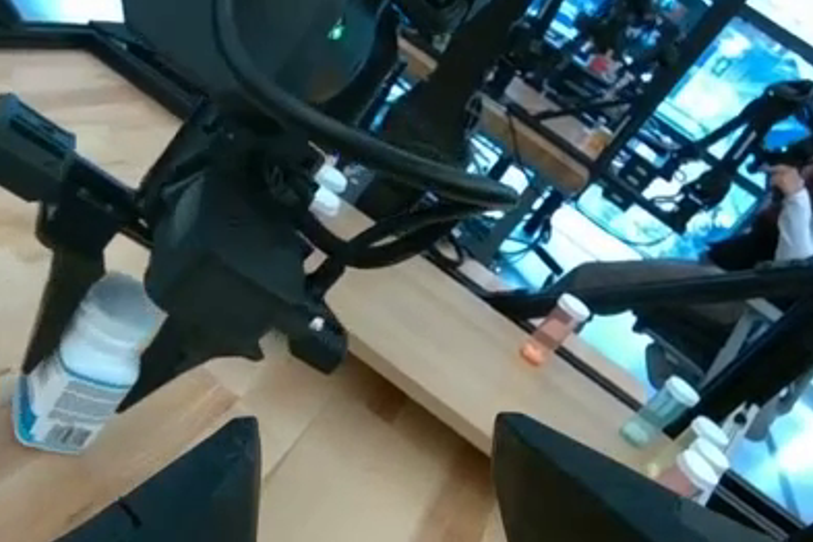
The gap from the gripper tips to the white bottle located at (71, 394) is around 0.219 meters.
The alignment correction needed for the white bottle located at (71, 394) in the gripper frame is 0.118 meters to the left and 0.072 meters down.
